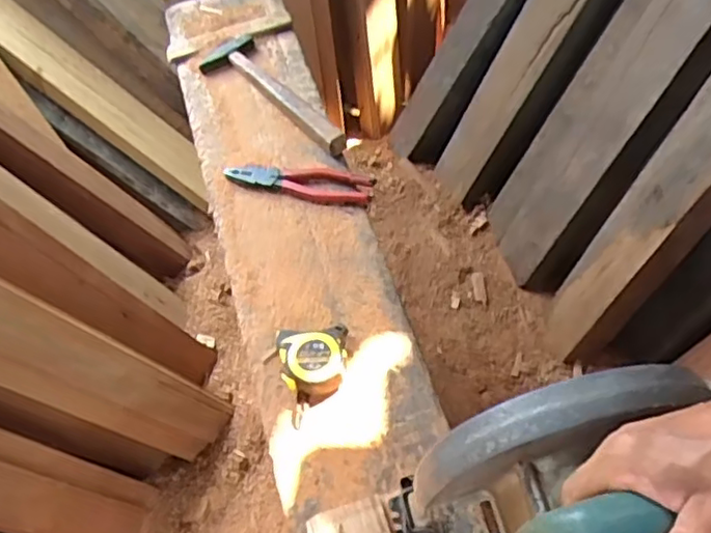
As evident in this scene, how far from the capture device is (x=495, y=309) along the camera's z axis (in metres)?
1.368

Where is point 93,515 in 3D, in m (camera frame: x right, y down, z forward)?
(-0.336, 0.321, 0.857)

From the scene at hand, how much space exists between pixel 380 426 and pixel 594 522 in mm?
347

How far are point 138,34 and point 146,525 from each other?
876 millimetres

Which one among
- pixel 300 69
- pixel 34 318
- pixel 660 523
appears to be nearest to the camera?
pixel 660 523

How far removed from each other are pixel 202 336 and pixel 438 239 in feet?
1.825

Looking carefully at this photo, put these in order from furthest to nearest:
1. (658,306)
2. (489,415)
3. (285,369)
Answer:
(658,306) → (285,369) → (489,415)

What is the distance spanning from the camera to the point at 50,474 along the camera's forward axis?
2.655 ft

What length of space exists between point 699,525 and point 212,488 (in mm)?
764

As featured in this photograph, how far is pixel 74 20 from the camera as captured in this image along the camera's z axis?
1234 mm

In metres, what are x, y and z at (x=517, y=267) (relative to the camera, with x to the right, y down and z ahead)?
(0.324, 0.001, 1.332)

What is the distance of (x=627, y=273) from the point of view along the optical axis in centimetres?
106.8

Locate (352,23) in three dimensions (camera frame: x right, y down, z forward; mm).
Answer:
(-6, -490, 1341)

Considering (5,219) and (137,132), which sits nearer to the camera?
(5,219)

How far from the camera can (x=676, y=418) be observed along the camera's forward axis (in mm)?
359

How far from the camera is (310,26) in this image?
135.8 cm

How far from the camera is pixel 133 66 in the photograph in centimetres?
130.0

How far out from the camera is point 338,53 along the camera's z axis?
54.83 inches

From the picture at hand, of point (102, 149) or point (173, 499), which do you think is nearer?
point (173, 499)

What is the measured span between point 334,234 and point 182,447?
429 mm

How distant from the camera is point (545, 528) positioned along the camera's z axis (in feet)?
1.161

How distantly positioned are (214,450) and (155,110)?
2.321ft

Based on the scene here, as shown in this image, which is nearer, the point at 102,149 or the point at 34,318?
the point at 34,318
